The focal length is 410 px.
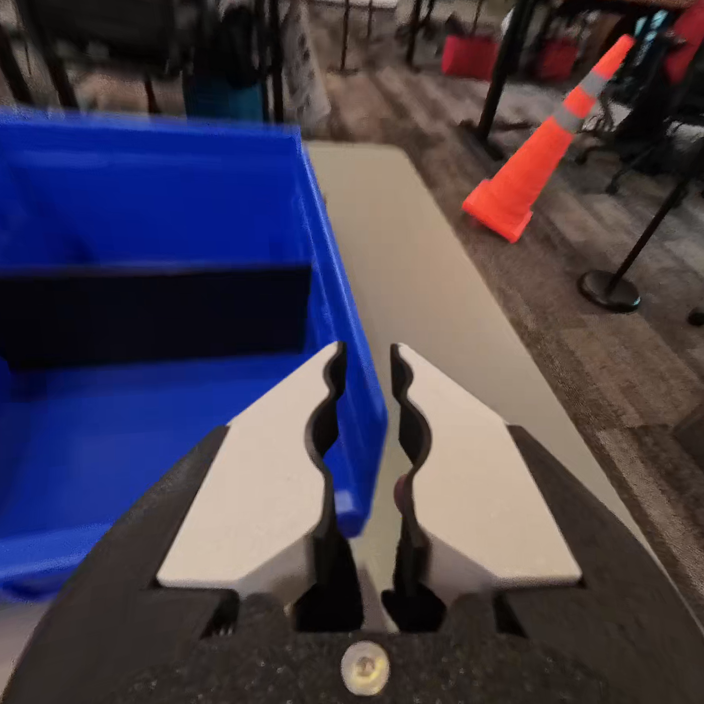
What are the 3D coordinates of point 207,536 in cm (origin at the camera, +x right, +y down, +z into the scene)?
(-2.5, 3.2, 6.9)

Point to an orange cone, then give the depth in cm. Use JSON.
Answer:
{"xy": [533, 166], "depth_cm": 168.3}

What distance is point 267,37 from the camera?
80.73 inches

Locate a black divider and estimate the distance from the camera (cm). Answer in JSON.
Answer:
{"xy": [125, 312], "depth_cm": 24.9}

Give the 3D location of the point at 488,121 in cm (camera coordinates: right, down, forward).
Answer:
(84.4, -138.0, 256.5)

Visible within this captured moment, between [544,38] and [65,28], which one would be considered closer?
[65,28]

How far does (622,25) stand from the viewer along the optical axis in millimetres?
4229

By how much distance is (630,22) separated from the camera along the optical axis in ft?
13.629

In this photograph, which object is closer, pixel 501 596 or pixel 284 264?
pixel 501 596

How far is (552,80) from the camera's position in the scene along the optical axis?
408.9 centimetres

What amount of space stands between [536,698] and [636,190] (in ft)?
9.895

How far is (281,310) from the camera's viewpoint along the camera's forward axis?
27.0cm

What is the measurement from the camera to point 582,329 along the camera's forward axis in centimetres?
143.1

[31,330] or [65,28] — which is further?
[65,28]

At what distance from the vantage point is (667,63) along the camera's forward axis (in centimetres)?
201.9

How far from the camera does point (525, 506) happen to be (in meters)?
0.071

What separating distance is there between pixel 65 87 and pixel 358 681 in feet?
9.348

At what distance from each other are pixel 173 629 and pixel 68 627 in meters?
0.015

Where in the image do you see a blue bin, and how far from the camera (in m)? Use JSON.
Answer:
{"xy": [344, 323], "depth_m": 0.188}
